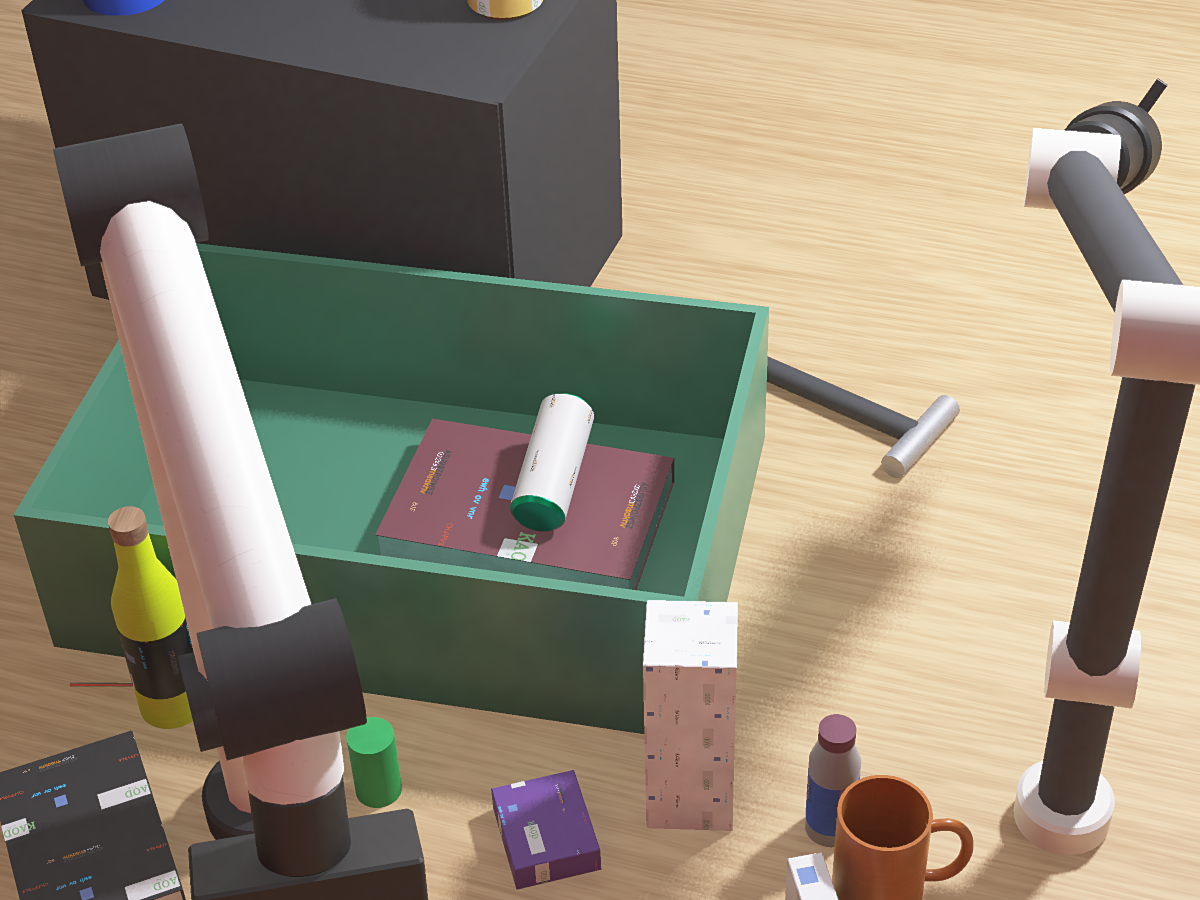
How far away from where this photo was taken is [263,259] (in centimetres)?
206.1

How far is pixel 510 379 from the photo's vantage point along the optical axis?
2099 millimetres

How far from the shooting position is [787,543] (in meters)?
1.984

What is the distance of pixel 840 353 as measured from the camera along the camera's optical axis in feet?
7.183

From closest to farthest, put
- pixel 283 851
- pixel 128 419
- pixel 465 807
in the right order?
pixel 283 851 < pixel 465 807 < pixel 128 419

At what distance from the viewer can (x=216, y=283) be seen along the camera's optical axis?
209.6 cm

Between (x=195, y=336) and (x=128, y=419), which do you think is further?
(x=128, y=419)

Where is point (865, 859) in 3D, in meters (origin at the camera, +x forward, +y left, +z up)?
(1.596, -0.204, -0.315)

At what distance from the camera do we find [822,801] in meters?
1.684

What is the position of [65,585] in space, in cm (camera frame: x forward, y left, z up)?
(184.8, 47.6, -12.1)

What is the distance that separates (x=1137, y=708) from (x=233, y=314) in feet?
3.182

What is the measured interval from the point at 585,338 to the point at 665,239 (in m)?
0.342

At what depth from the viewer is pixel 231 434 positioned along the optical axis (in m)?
1.286

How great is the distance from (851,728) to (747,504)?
0.398m

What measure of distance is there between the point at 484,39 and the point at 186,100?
0.307 m

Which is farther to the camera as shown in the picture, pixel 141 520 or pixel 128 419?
pixel 128 419

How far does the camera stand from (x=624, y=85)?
8.472 ft
